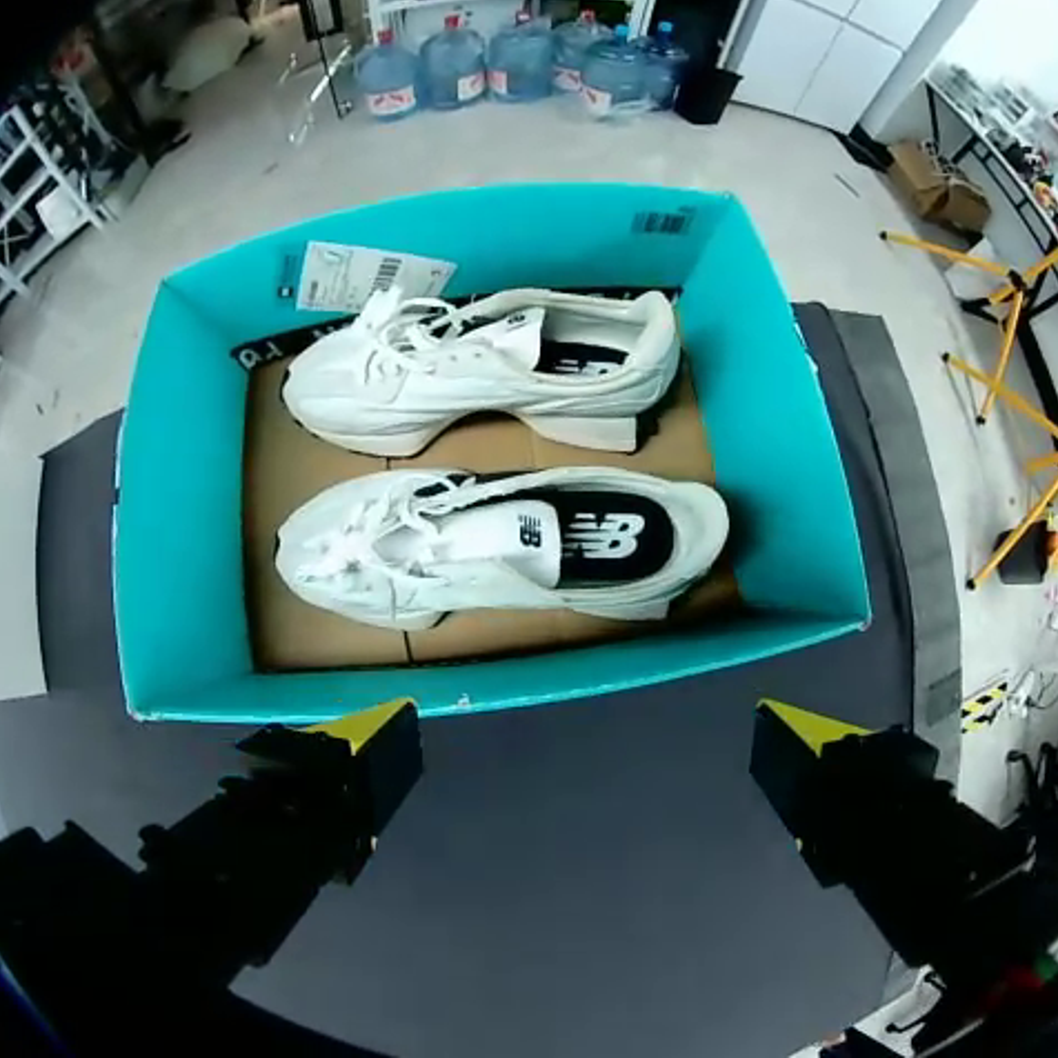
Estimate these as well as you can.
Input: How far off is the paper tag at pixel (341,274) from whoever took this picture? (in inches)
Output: 9.9 in
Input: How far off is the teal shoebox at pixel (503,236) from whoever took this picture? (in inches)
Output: 10.3 in
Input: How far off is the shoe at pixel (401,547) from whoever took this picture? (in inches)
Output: 9.7 in
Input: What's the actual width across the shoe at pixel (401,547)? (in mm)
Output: 69 mm
